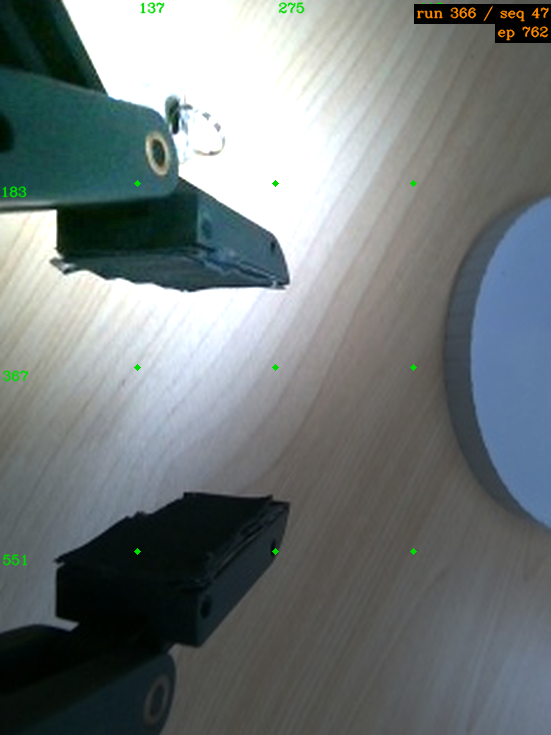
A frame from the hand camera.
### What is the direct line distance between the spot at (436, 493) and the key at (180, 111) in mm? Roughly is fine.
185 mm

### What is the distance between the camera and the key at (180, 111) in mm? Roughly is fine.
170 mm

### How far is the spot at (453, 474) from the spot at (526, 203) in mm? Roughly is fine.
139 mm

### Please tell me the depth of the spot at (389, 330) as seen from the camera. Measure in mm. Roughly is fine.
217 mm

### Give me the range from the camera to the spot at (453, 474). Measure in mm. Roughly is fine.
231 mm

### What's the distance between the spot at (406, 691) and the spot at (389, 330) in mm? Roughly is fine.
153 mm

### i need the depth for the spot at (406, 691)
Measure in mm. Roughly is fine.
221 mm

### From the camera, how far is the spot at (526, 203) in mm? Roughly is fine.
251 mm

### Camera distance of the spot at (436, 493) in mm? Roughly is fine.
227 mm

